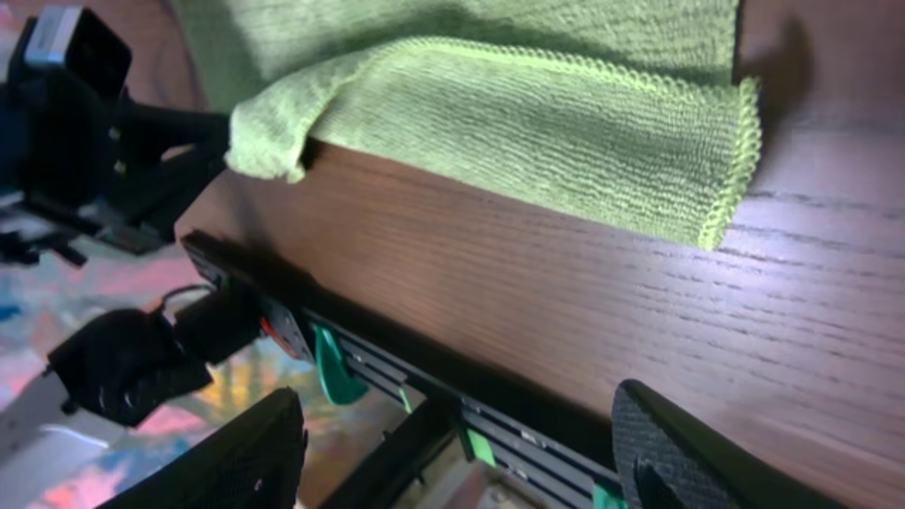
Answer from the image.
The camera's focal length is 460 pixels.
Across and up/down, how far is the lime-green cloth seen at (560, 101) from where the TCP is pointing (metres)? Answer in JSON. Count right and down as positive. Answer: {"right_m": 0.033, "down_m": -0.055}
The lime-green cloth: still ahead of the fingertips after they advance 0.04 m in the direction they face? Answer in JSON. Answer: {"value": true}
